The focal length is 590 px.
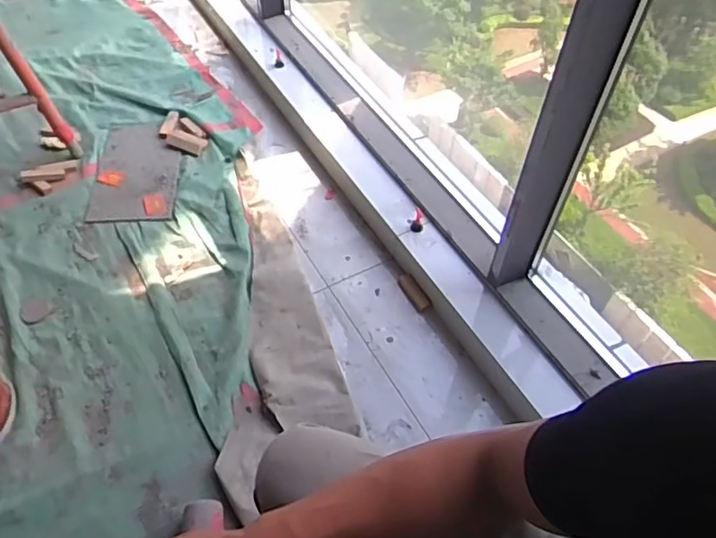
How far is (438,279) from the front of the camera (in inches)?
56.27

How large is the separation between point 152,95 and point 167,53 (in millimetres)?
233

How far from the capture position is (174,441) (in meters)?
1.218

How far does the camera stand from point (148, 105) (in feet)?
6.099

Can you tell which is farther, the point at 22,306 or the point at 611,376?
the point at 22,306

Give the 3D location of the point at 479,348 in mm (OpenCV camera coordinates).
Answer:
(279, 182, 1351)

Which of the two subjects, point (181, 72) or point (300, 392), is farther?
point (181, 72)

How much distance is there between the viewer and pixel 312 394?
4.239 feet

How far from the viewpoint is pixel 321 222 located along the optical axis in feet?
5.325

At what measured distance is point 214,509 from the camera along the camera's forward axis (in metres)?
1.106

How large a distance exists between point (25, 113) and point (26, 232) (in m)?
0.499

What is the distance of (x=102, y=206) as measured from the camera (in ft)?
5.296

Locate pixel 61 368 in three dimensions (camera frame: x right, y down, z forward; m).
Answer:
(-0.659, 0.221, 1.310)

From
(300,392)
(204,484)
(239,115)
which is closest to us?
(204,484)

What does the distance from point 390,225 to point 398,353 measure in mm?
335

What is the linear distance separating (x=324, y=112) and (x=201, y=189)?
432 mm

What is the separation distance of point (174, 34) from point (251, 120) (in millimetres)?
581

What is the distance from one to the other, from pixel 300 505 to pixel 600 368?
34.61 inches

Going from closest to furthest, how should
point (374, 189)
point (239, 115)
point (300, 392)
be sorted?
point (300, 392)
point (374, 189)
point (239, 115)

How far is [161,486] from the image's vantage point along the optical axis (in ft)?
3.811

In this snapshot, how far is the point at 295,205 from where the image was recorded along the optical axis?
5.340ft

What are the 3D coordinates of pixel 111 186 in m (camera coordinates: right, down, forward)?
(-0.694, -0.234, 1.659)

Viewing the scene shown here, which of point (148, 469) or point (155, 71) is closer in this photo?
point (148, 469)
